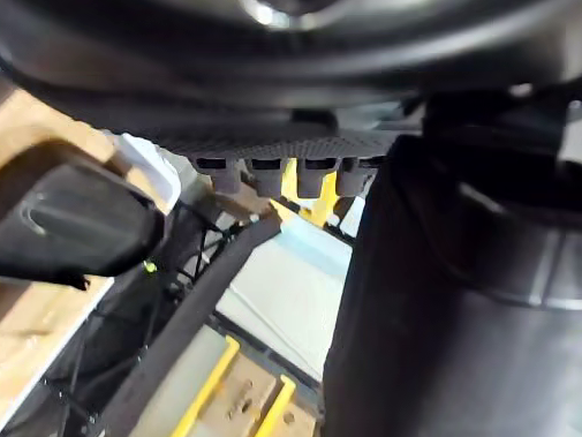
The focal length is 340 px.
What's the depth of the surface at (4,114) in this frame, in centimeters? Roughly 30.1 cm
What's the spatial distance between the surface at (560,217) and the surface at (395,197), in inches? Roughly 0.8 in
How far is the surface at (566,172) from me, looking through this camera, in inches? Roughly 1.9 in
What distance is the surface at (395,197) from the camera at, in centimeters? Roughly 5.2 cm
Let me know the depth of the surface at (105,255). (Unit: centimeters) Roughly 50.4 cm
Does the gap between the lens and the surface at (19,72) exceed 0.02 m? Yes
